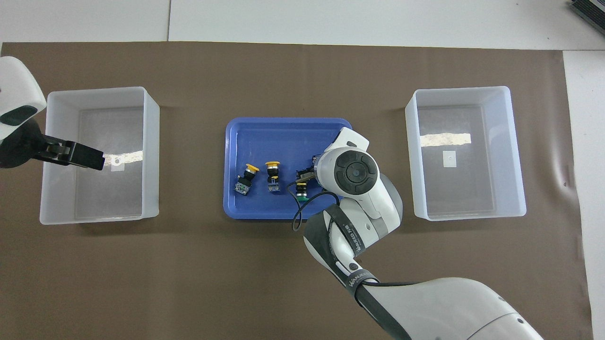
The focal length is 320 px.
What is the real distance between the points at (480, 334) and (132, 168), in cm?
84.6
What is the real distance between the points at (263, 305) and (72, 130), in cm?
69.2
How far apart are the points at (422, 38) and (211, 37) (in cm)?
60.6
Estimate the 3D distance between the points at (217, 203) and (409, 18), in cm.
76.4
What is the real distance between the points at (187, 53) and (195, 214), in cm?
45.8
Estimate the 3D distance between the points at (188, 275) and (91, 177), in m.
0.368
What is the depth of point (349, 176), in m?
0.512
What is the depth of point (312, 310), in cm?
82.9
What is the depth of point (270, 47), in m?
0.929
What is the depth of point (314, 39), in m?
0.933
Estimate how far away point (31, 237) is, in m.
0.850
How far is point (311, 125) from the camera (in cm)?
88.6
